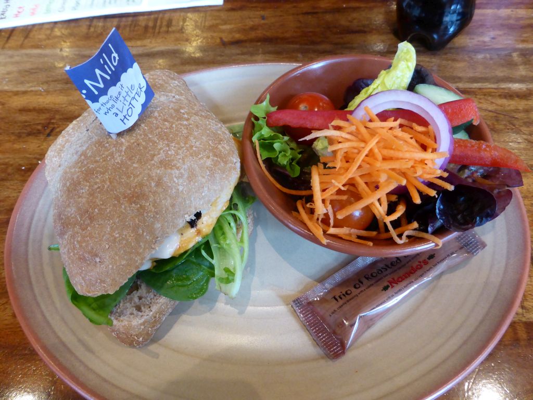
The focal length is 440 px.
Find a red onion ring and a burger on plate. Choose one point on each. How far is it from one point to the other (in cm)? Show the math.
Red onion ring: at (418, 108), depth ≈ 22.1 cm
Burger on plate: at (148, 212), depth ≈ 20.8 cm
Gap across the image ≈ 14.2 cm
Depth gap = 22.1 - 20.8 = 1.3 cm
Straight-line distance = √(gap across the image² + depth gap²) = √(14.2² + 1.3²) = 14.3 cm
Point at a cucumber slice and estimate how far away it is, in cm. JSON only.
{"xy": [436, 93], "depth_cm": 25.5}
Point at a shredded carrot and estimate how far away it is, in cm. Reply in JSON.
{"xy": [369, 178], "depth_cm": 20.9}
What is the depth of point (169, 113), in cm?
23.6
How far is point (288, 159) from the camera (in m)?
0.250
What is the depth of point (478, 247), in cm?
24.0
